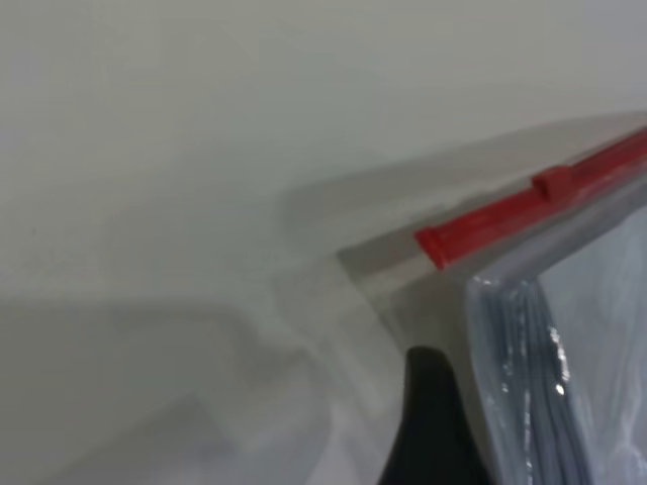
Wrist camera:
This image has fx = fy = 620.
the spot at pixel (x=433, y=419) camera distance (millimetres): 97
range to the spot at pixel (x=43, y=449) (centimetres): 13.8
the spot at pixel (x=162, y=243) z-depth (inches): 6.2
